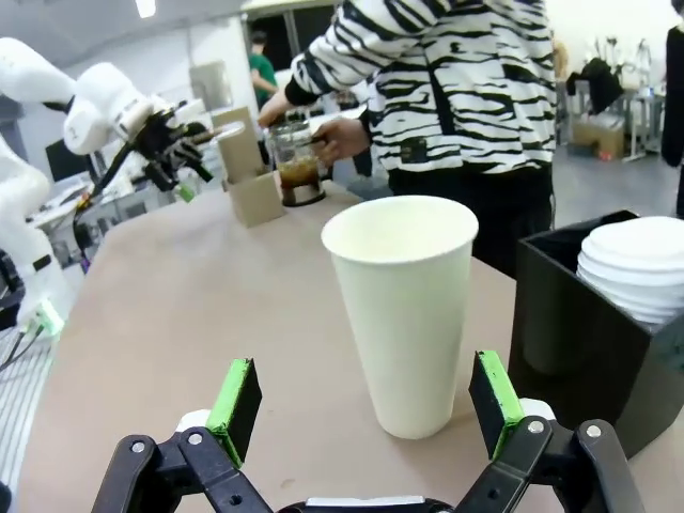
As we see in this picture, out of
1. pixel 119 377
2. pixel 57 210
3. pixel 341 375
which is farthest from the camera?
pixel 57 210

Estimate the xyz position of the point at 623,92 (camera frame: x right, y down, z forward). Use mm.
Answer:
(3115, -1911, 3194)

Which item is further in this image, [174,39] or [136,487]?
[174,39]

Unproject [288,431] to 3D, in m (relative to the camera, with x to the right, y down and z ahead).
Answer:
(-0.045, 0.137, 0.299)

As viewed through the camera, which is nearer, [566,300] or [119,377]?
[566,300]

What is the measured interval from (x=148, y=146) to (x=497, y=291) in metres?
0.62

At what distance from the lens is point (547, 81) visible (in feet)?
1.70

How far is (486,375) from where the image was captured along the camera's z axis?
4.53 inches

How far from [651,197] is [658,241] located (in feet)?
11.55

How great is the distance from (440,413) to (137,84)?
6537 millimetres

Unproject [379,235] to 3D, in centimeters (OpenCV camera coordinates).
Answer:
(2.4, -1.9, 25.2)

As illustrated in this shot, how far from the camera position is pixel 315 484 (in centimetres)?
24.9

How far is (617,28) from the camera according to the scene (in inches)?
134.19

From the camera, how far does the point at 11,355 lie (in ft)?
2.24

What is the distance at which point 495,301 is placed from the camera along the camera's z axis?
1.317ft

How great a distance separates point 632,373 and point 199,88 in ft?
21.56

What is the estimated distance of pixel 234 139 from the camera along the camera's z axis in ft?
2.47

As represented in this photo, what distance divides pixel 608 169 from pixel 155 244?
4.16 metres

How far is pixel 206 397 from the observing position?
349mm

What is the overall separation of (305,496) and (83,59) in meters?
6.74

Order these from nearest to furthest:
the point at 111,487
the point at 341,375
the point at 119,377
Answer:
the point at 111,487 → the point at 341,375 → the point at 119,377

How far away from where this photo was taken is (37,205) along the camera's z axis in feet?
2.47

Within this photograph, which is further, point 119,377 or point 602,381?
point 119,377
